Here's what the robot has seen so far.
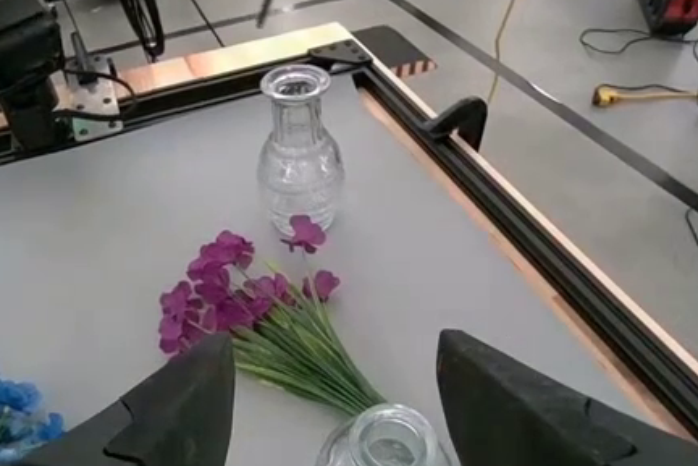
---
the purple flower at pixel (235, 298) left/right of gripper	left
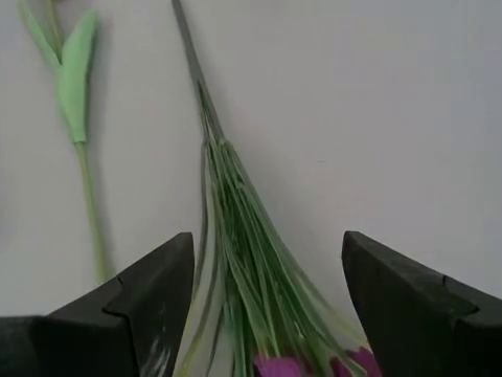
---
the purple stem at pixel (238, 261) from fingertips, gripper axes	left: 1.0 cm, down: 4.6 cm, forward: 6.4 cm
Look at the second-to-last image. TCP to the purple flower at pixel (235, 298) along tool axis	27.0 cm
